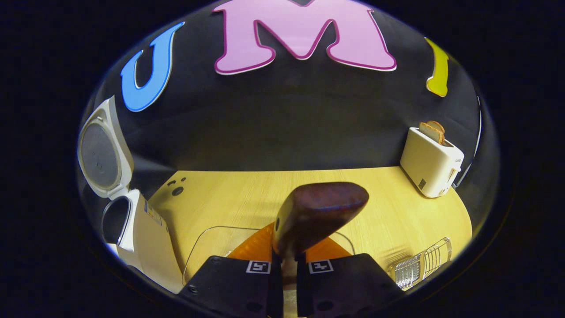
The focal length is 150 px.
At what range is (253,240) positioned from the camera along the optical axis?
0.099m

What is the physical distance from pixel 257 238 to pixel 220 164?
0.393 m

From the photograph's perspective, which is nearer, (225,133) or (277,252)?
(277,252)

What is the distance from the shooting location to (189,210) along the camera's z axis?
1.079ft

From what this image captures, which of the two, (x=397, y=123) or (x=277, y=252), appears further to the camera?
(x=397, y=123)

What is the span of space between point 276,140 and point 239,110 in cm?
12.6

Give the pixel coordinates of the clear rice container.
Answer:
(207,243)

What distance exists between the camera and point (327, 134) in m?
0.334

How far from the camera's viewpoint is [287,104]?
0.893 ft

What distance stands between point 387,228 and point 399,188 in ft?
0.551

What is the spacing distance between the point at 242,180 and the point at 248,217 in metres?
0.161

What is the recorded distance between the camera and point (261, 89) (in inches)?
9.57

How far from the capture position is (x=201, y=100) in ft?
0.809

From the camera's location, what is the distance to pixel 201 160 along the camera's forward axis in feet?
1.387

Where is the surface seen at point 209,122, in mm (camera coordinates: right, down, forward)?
(-179, -112, 299)

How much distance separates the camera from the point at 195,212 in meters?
0.322

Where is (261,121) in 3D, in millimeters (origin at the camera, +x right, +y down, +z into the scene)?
(-49, -107, 307)

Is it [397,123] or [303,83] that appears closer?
[303,83]
